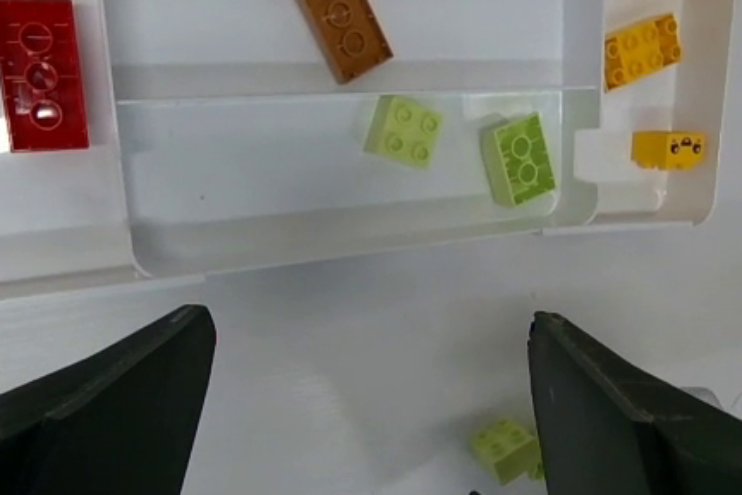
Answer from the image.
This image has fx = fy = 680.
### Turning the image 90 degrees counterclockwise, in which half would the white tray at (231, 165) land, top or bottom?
bottom

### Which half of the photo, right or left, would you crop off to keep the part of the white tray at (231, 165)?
right

